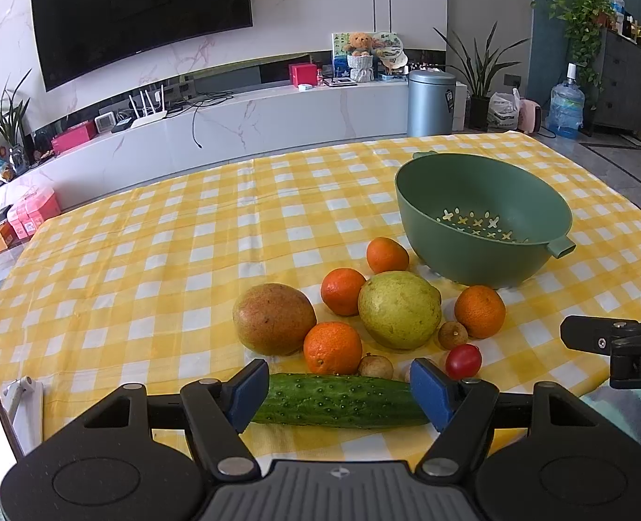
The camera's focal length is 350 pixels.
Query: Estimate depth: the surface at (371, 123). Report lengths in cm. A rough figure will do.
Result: Approximately 180 cm.
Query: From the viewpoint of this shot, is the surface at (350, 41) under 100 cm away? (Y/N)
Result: N.
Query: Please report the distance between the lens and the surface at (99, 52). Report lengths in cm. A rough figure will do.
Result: Approximately 132 cm.
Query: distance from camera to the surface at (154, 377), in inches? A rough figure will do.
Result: Approximately 11 in.
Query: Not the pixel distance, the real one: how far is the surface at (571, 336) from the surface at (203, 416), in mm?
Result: Approximately 179 mm.
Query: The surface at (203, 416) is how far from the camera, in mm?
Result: Approximately 78 mm.
